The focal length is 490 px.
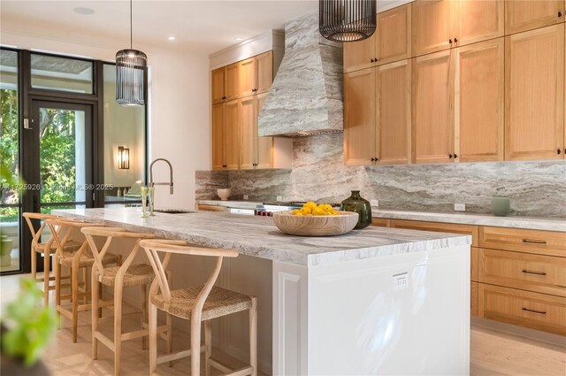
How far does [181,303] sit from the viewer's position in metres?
2.24

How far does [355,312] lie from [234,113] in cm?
500

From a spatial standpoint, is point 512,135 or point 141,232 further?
point 512,135

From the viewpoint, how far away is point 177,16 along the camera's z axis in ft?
17.8

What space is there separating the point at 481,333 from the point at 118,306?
2593mm

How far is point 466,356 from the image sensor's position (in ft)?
8.38

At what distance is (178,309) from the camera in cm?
218

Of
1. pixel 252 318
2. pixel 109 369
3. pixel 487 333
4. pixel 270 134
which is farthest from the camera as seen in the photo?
pixel 270 134

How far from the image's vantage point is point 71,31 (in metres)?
5.89

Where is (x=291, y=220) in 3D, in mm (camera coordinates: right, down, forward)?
(42, 162, 2418)

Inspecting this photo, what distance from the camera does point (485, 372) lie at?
2818mm

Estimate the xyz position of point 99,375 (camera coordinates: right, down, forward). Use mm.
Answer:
(-1053, 1076, 2799)

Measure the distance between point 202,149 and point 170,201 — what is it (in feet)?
2.97

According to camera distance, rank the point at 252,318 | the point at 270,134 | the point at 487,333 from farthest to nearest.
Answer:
the point at 270,134 → the point at 487,333 → the point at 252,318

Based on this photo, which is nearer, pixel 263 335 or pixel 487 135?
pixel 263 335

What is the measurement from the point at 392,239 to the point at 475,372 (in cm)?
112

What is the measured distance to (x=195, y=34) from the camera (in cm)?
607

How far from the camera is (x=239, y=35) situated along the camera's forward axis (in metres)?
6.17

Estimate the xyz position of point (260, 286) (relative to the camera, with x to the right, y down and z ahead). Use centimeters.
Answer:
(-12, 54, 270)

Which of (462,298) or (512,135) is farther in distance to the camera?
(512,135)

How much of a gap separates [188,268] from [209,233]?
0.82 metres

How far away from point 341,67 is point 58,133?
11.7ft

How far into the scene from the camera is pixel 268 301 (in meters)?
2.66
